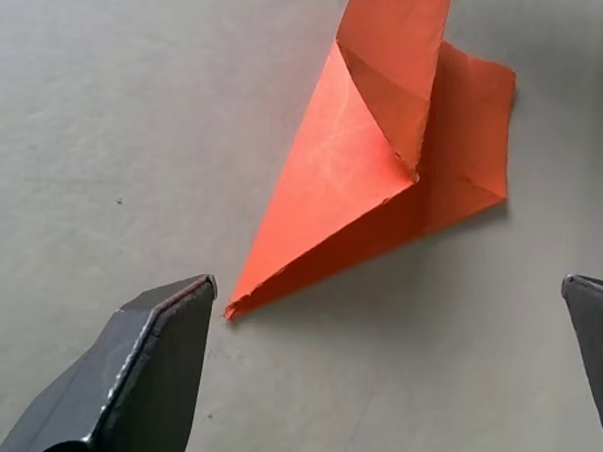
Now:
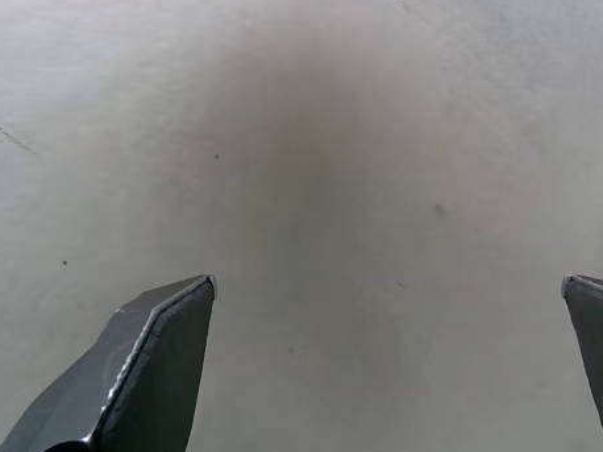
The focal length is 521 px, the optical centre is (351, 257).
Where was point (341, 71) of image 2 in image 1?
[267, 87]
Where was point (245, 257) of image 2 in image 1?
hidden
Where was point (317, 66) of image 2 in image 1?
[240, 84]
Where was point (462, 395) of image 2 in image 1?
[415, 438]
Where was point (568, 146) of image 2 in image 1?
[532, 135]
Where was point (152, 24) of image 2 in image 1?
[48, 63]
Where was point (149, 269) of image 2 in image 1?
[43, 340]
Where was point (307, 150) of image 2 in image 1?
[227, 180]
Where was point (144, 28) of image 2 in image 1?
[39, 68]
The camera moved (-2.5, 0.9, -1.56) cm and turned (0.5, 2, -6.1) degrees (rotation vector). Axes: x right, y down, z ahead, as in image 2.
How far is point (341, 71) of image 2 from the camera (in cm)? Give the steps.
In image 1: (267, 87)
Lens distortion: small
With the camera's turn undone = (267, 87) rotated by (-0.5, -2, 6.1) degrees = (267, 82)
Shift in x = 267 − 341 = -74 px
Pixels from centre = 267 − 351 = -84 px
Depth = (focal length × move right − pixels from centre × move ahead) / shift = (521 × (-2.5) − (-84) × (-1.56)) / (-74) = (-1302.5 − 131.04) / (-74) = -1433.54 / (-74) = 19.4 cm
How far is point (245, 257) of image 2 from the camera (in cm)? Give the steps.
In image 1: hidden, so can't triangulate
Depth ≈ 14.1 cm
